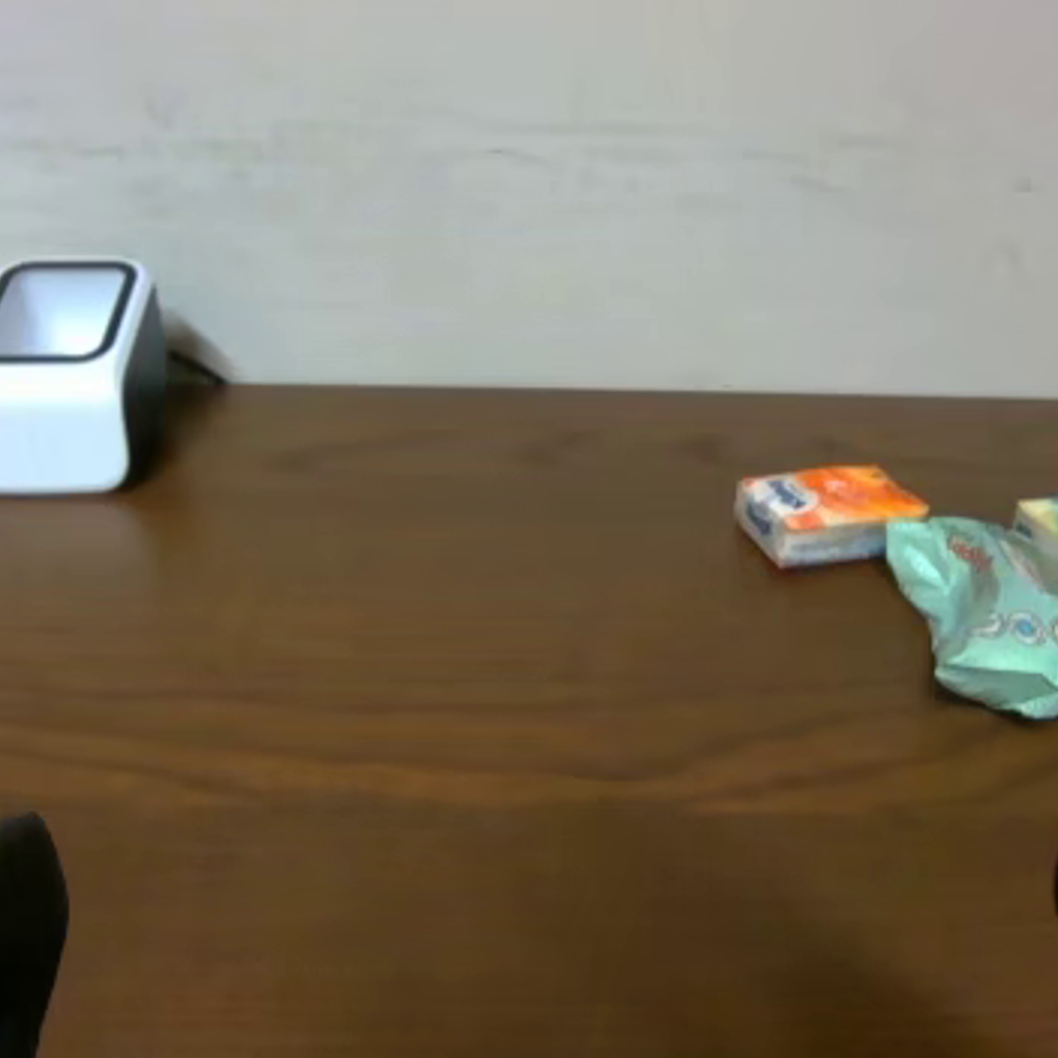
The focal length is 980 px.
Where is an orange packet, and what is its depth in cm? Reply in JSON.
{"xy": [834, 515], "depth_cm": 44.2}
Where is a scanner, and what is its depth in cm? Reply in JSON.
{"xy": [49, 380], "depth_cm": 44.9}
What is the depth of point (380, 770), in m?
0.334
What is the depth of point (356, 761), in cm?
33.8
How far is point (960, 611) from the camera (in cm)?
38.2
